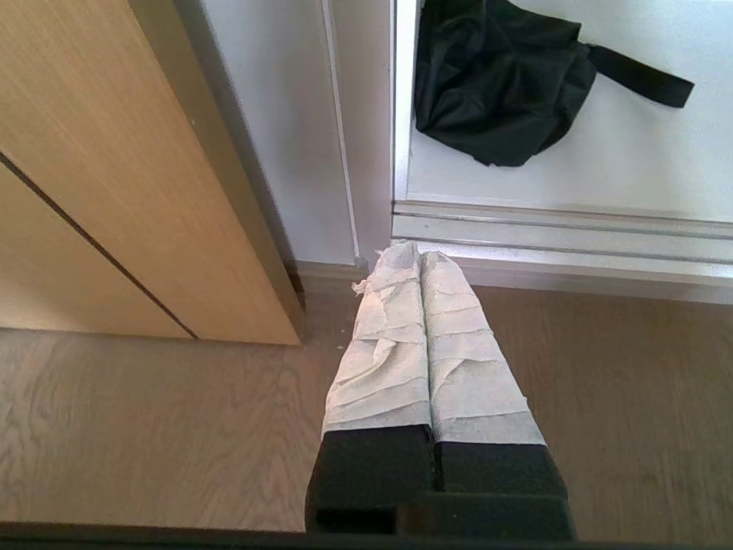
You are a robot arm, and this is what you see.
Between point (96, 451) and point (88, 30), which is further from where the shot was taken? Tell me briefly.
Point (96, 451).
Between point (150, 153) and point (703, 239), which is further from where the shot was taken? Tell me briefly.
Point (703, 239).
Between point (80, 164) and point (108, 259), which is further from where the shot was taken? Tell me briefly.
Point (108, 259).
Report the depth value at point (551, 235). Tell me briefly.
Roughly 29.3 inches.
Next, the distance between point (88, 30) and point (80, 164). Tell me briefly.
Close to 5.1 inches.
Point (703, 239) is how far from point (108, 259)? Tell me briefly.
Approximately 31.4 inches.
